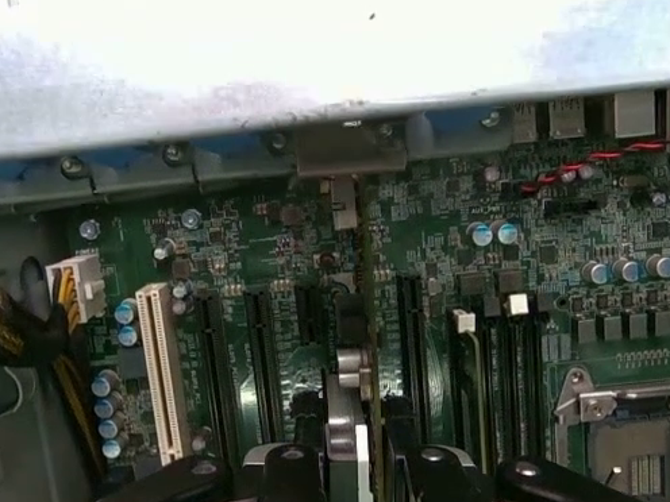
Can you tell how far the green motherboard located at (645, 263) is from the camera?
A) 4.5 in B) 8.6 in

B

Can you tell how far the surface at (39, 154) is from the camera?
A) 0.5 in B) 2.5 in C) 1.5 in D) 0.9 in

B

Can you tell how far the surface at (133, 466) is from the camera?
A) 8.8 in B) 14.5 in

A

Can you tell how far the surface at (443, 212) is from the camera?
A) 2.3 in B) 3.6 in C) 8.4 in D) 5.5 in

C

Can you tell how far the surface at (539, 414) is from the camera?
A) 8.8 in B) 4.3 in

A

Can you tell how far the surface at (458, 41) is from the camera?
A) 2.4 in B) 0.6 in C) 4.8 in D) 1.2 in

A

